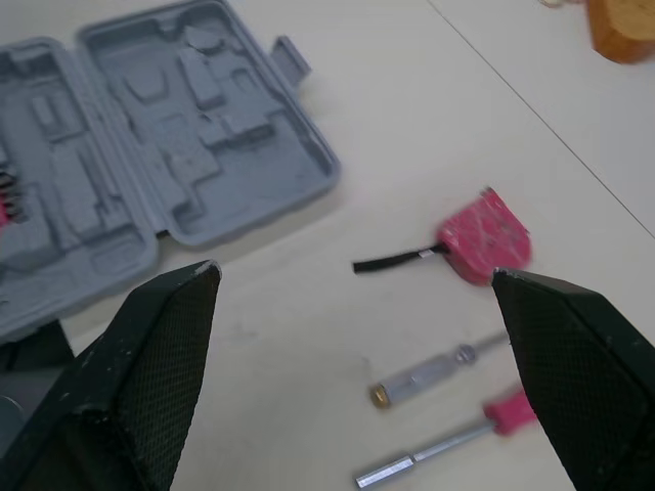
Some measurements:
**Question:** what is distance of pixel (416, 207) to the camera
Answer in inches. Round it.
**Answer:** 11 in

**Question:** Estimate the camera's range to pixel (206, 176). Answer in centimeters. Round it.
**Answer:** 27 cm

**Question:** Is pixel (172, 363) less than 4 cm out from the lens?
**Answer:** nope

